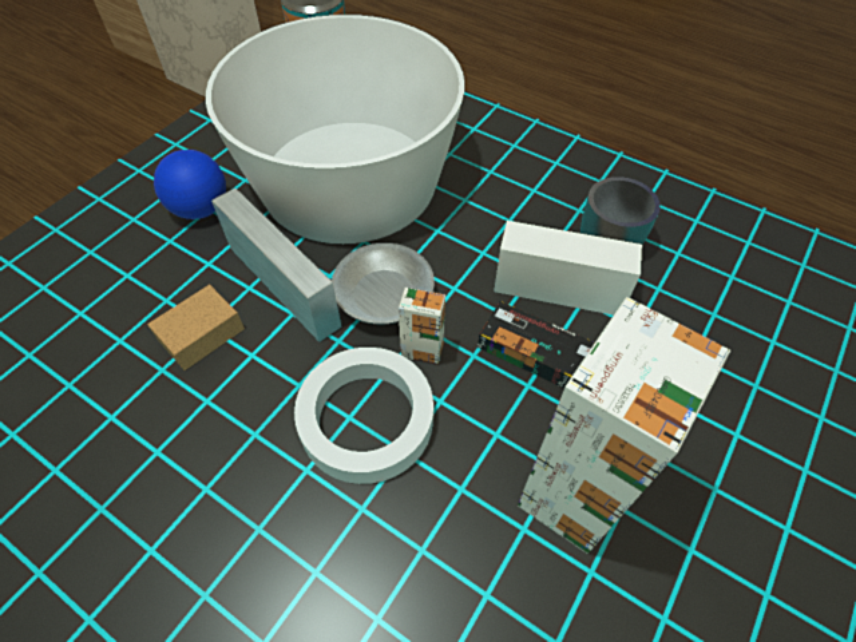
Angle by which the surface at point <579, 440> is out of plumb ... 0 degrees
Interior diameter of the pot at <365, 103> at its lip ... 9 inches
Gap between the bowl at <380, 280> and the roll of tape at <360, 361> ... 1 inch
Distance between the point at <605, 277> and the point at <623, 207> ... 5 inches
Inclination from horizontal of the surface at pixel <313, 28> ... 82 degrees
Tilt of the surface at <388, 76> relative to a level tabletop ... 78 degrees
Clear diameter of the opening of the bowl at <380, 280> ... 3 inches
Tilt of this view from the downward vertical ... 35 degrees
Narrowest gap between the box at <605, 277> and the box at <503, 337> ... 1 inch
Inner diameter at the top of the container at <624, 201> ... 2 inches
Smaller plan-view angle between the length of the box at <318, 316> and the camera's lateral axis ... 48 degrees
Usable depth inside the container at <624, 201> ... 2 inches
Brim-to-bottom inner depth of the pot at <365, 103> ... 4 inches
